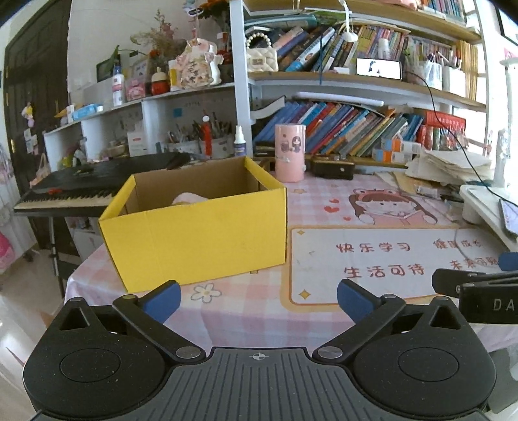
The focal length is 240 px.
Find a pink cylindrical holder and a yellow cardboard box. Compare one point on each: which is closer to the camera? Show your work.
Pink cylindrical holder: pixel (290, 136), depth ~ 60.6 cm
Yellow cardboard box: pixel (234, 233), depth ~ 29.6 cm
Depths: 29.6 < 60.6
Answer: yellow cardboard box
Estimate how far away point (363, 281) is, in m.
0.301
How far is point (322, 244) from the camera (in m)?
0.385
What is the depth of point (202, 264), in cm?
30.4
